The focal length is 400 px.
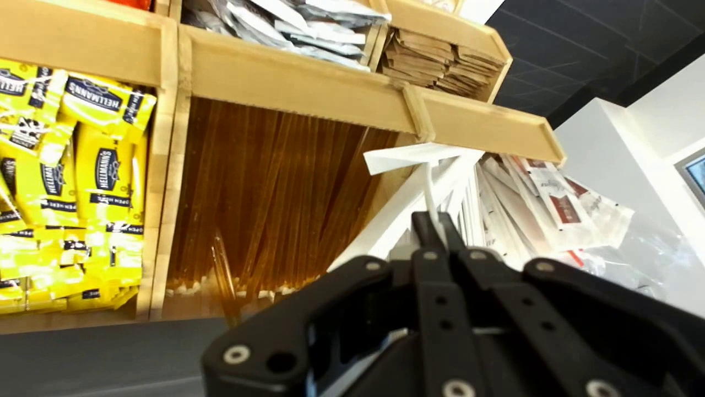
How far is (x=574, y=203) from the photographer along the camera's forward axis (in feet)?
1.095

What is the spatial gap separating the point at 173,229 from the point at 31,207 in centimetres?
7.0

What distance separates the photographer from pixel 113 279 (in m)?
0.248

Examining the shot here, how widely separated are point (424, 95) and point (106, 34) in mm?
209

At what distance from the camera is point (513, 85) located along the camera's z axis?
1968 mm

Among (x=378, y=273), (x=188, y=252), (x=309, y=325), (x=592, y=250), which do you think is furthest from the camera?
(x=592, y=250)

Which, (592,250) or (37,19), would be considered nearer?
(37,19)

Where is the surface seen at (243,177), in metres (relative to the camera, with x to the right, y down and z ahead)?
(-0.075, -0.015, 0.272)

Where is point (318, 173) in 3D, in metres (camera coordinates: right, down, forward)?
(-0.027, -0.019, 0.291)

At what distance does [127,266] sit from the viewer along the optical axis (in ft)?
0.807

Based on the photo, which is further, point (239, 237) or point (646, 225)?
point (646, 225)

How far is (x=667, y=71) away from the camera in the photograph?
2.013 metres

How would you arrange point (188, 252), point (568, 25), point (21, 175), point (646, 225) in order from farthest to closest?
point (568, 25) > point (646, 225) > point (188, 252) > point (21, 175)

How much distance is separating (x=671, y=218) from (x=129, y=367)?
2036 millimetres

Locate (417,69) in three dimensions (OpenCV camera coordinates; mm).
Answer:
(60, -127, 393)

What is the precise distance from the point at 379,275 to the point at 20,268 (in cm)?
22.9

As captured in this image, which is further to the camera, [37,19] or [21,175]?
[21,175]

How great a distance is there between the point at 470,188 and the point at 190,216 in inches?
8.31

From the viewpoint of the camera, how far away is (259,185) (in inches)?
10.90

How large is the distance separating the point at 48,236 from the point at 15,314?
0.205 ft

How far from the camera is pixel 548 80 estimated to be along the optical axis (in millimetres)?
1980

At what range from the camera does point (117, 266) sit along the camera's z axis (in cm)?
24.5

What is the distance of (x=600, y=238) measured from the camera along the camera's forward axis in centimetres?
31.8
